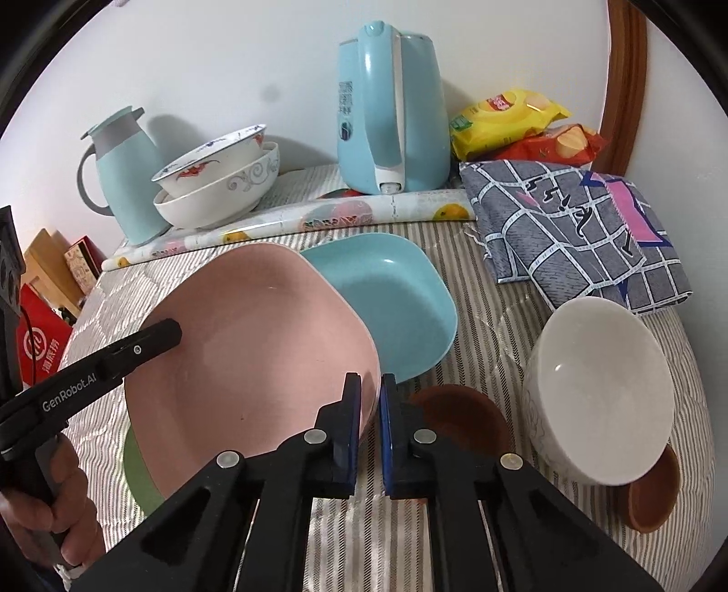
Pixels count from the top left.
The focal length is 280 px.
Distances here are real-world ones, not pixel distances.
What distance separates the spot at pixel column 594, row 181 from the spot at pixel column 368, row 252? I get 26.4 cm.
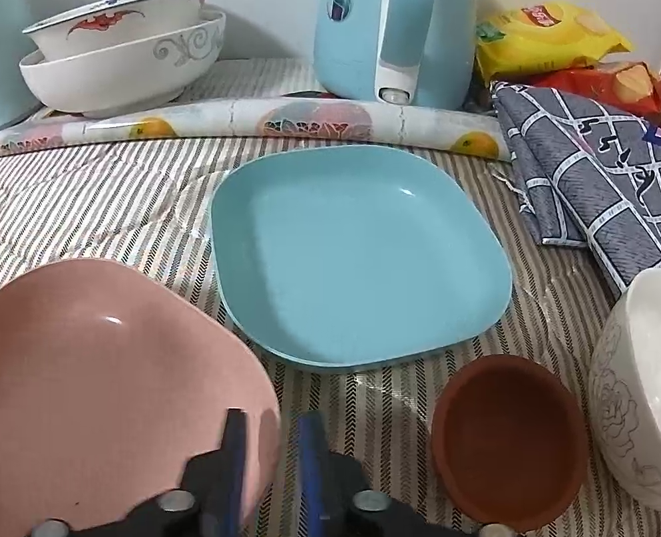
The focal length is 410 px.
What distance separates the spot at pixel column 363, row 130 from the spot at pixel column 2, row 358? I get 26.8 cm.
